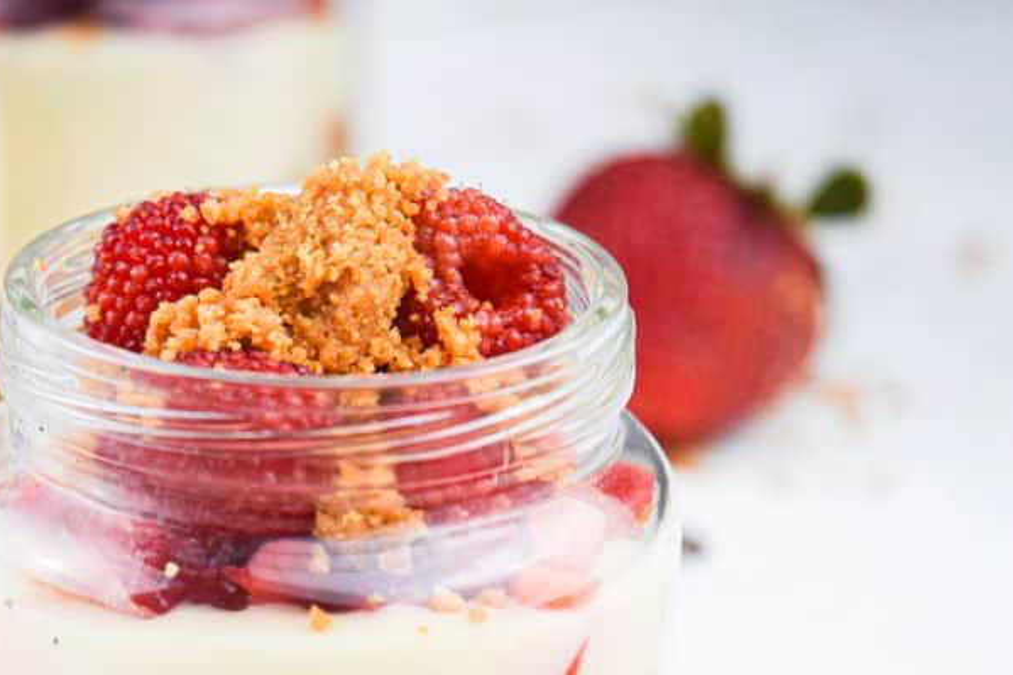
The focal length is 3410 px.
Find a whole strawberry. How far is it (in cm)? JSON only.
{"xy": [709, 276], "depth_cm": 45.5}
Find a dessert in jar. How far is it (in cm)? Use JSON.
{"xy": [312, 662], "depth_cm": 28.2}
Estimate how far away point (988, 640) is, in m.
0.409
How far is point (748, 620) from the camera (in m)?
0.419
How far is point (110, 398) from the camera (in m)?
0.288
